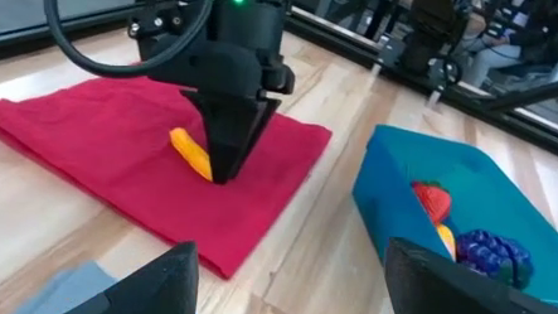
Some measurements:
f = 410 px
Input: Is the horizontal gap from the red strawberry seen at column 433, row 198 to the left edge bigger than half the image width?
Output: yes
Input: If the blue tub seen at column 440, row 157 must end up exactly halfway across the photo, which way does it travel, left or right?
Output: left
